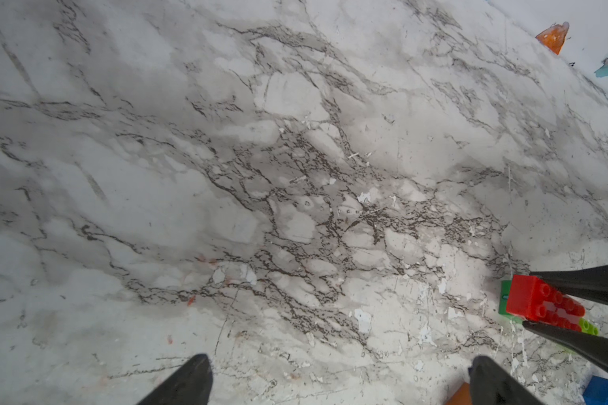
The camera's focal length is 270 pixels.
<question>What move in the plane at right angles to the fingers makes the tool tip face the blue brick head-on? [cm] Number only. Use signs: + is left and down.</question>
<answer>(-26.5, 18.2)</answer>
<question>I'd like the distance from the camera to the blue brick. [cm] Number only.</question>
<answer>26.3</answer>
